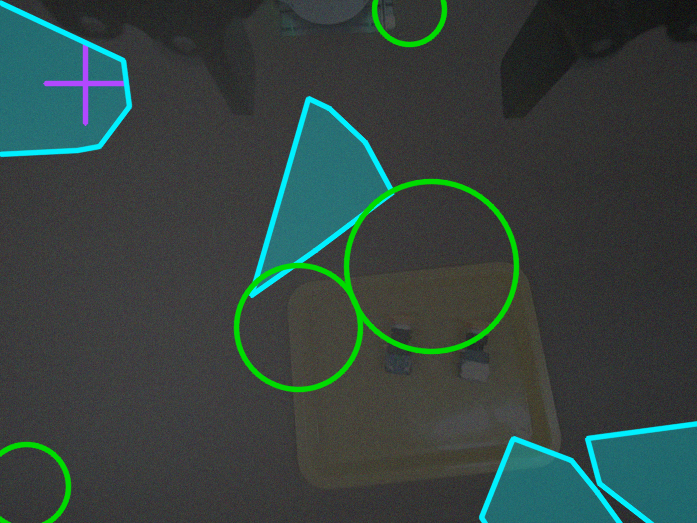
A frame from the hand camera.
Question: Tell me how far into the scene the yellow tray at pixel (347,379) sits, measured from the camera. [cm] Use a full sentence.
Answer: Judging by eye, the yellow tray at pixel (347,379) is 58 cm from the camera.

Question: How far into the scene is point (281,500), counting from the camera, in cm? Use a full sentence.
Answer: From the viewpoint of this photo, point (281,500) is 55 cm away.

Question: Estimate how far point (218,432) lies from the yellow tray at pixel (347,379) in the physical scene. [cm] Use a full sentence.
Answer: The vector from the yellow tray at pixel (347,379) to point (218,432) has a length of 19 cm.

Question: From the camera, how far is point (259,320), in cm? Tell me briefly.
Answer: Point (259,320) has a depth from the camera of 60 cm.

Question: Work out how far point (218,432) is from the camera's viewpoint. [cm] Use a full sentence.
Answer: Seen from the camera, point (218,432) lies at a depth of 57 cm.

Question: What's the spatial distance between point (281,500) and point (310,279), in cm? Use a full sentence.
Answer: A string stretched from point (281,500) to point (310,279) would measure 30 cm.

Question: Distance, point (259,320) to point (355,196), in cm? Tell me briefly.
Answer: The straight-line distance between point (259,320) and point (355,196) is 23 cm.

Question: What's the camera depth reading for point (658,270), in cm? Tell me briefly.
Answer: Point (658,270) has a depth from the camera of 60 cm.

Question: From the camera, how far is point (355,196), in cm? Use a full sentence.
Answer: From the viewpoint of this photo, point (355,196) is 64 cm away.

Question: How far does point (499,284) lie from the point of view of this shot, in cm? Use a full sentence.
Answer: Relative to the camera, point (499,284) sits at a depth of 61 cm.

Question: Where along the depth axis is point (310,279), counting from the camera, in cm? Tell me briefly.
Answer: In camera coordinates, point (310,279) has a depth of 62 cm.

